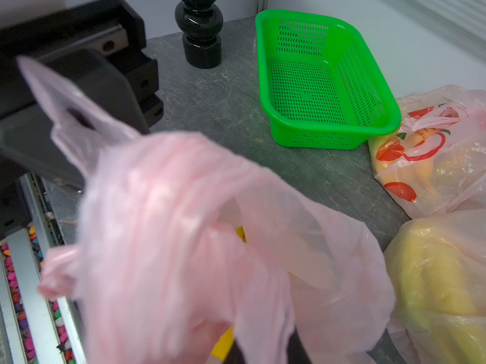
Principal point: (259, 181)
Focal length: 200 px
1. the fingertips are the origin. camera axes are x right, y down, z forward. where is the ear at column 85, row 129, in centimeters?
-6.1, -6.6, -2.6
